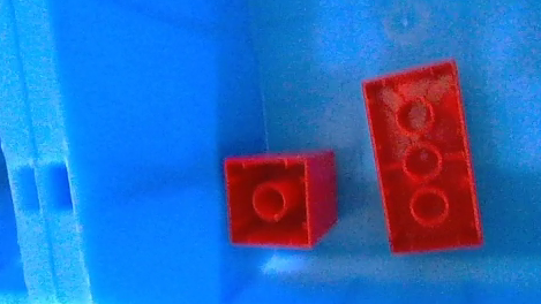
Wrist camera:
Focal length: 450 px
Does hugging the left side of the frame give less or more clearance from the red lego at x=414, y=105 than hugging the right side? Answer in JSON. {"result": "more"}
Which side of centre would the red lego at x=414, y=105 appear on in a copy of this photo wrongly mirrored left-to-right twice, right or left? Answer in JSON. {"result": "right"}
